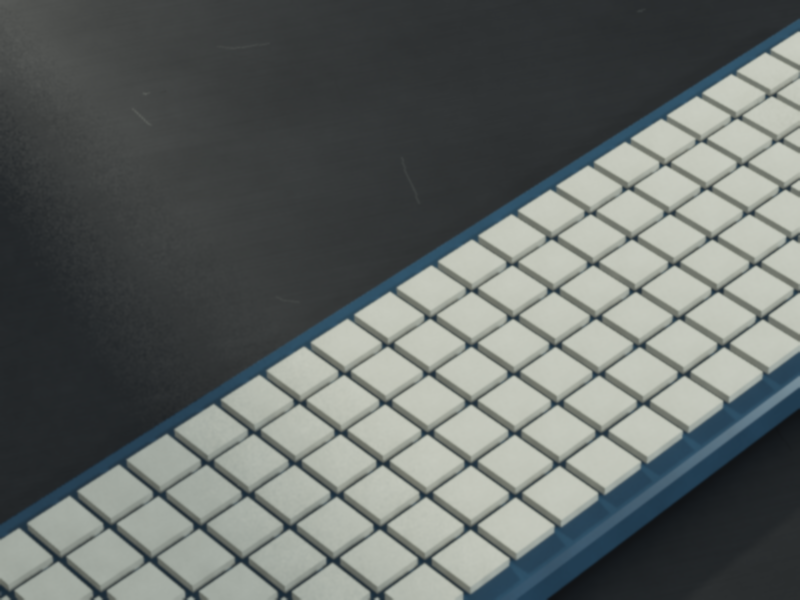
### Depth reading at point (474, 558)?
Approximately 72.9cm

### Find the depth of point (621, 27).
Approximately 96.0cm

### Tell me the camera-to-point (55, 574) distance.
Approximately 72.8cm

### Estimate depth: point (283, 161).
Approximately 90.1cm

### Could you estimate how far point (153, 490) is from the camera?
Approximately 75.7cm

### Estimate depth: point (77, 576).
Approximately 73.1cm

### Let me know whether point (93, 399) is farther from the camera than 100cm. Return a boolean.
False

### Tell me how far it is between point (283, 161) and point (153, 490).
Approximately 18.3cm

